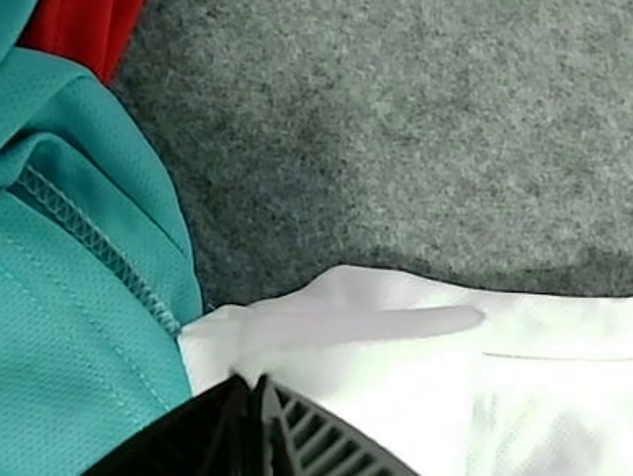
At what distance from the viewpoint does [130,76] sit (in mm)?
178

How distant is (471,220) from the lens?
0.210m

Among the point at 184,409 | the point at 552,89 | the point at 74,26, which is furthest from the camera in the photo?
the point at 552,89

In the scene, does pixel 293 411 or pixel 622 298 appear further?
pixel 622 298

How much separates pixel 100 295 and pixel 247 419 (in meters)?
0.044

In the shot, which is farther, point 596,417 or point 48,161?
point 596,417

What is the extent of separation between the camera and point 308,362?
150mm

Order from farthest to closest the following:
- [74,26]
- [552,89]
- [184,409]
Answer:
[552,89], [74,26], [184,409]

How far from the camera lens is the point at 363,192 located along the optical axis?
0.199m

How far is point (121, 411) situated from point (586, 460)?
5.04 inches

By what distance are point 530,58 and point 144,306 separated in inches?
5.30

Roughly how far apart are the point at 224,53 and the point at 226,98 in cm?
1.1

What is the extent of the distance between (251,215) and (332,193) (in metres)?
0.023

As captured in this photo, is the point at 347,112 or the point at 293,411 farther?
the point at 347,112

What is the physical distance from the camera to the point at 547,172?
0.220 m

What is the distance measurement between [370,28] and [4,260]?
113mm

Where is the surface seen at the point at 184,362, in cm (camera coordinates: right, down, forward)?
(-2.8, 2.7, 15.6)

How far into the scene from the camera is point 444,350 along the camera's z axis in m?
0.163

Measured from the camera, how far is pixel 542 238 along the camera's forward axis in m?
0.218

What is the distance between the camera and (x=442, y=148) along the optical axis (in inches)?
8.19

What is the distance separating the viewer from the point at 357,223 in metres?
0.198

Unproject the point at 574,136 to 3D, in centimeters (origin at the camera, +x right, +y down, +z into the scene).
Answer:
(7.5, -2.9, 22.4)

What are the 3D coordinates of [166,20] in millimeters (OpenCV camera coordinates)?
(-37, -53, 182)
